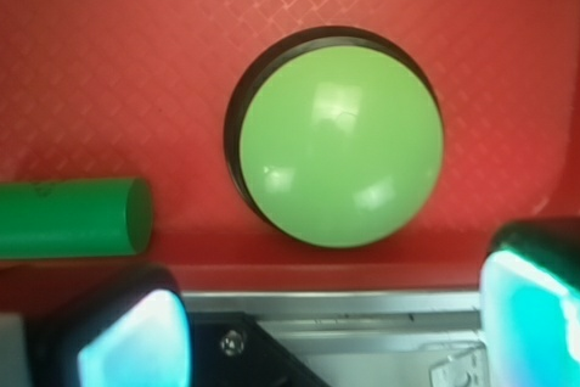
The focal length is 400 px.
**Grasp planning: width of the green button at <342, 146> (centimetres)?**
roughly 7.2 centimetres

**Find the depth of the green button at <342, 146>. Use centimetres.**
It's roughly 14.0 centimetres from the lens.

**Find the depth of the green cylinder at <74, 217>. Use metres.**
About 0.140 metres from the camera.

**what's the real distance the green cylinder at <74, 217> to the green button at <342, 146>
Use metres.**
It's about 0.100 metres.

